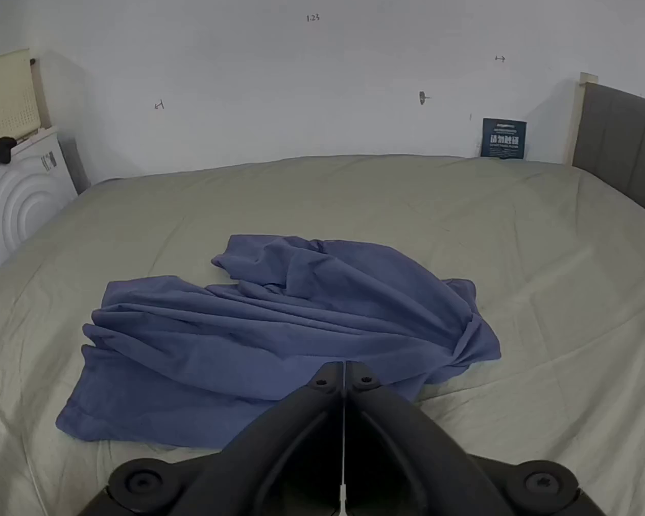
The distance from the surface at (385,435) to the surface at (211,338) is 11.8 inches.
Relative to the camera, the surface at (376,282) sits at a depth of 13.5 inches.
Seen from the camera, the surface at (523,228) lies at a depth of 18.2 inches.
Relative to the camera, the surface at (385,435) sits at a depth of 2.6 inches.
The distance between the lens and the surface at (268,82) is 33.2 inches.
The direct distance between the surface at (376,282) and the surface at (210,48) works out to 38.7 inches.
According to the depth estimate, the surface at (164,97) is 35.6 inches from the camera.
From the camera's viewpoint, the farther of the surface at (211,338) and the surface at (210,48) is the surface at (210,48).
